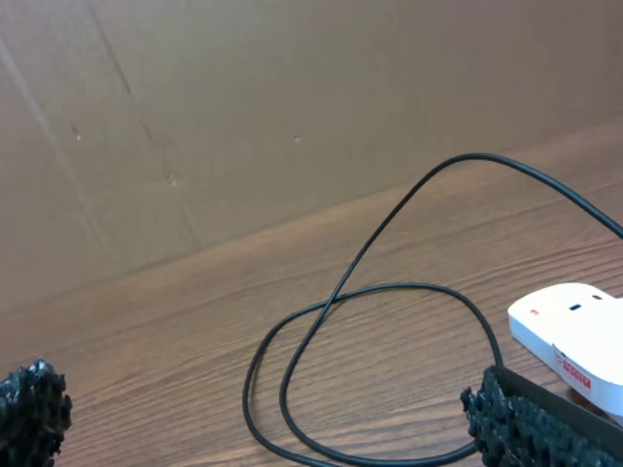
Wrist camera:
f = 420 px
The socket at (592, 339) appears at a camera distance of 24.3cm.
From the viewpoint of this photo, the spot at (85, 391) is 42.3cm away.
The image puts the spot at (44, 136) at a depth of 56.9cm.
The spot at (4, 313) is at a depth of 67.5cm.
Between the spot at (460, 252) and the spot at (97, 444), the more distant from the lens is the spot at (460, 252).
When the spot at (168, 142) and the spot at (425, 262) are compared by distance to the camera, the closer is the spot at (425, 262).
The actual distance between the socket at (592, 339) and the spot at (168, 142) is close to 53.0cm.
